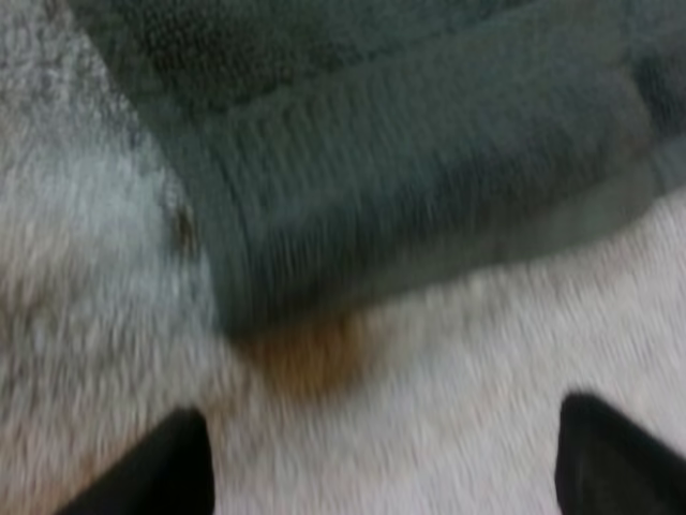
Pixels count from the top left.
depth of pixel (323, 455): 17.1 cm
distant one of pixel (187, 403), pixel (487, 384): Pixel (487, 384)
pixel (468, 164) camera range: 17.2 cm
closer one (pixel (644, 462), pixel (270, 368)): Pixel (644, 462)
Euclidean pixel (187, 403)–pixel (323, 455): 3.8 cm
